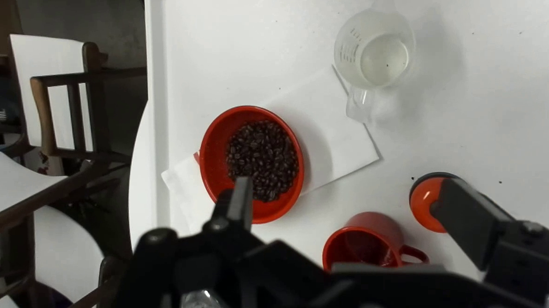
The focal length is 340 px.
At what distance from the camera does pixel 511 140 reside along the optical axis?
1.228ft

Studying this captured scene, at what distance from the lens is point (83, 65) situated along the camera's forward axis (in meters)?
1.066

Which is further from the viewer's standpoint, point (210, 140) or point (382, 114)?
point (210, 140)

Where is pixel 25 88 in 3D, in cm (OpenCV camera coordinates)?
(-88.0, -23.4, 122.4)

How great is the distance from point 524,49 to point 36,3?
2.584m

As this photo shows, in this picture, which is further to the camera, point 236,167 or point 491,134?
point 236,167

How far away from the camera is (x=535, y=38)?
35.8cm

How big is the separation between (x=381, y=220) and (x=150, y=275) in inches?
14.68

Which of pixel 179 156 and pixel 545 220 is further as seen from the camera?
pixel 179 156

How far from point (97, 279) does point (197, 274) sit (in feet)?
4.194

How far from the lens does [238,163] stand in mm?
517

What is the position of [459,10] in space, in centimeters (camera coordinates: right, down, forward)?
(21.4, -16.6, 39.1)

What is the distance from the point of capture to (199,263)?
111 millimetres

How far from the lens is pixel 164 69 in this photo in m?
0.606

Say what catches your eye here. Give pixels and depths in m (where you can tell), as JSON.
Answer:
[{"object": "mug", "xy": [377, 223], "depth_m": 0.406}, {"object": "clear measuring cup", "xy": [373, 50]}]

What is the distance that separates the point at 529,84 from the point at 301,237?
336mm

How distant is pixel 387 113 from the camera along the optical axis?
0.430 metres

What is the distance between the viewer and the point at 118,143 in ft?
6.115
